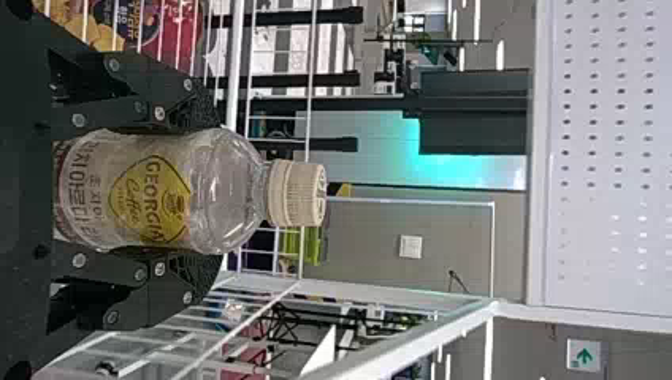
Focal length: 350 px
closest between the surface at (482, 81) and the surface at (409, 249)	the surface at (482, 81)
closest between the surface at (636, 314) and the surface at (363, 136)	the surface at (636, 314)
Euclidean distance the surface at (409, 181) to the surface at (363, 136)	39 centimeters
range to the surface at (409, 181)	202 centimeters
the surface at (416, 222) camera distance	196 centimeters
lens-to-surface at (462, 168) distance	198 centimeters
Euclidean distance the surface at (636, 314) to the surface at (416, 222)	163 centimeters
